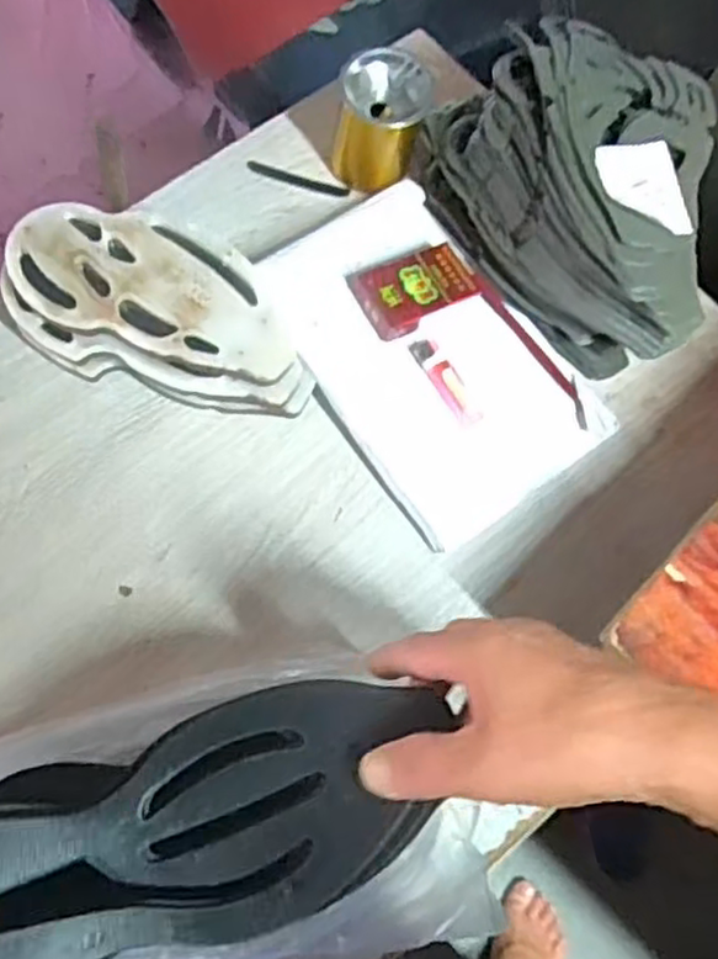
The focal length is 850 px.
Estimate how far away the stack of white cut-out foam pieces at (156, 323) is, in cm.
66.1
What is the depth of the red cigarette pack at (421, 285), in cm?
69.6
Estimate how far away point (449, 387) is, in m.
0.673
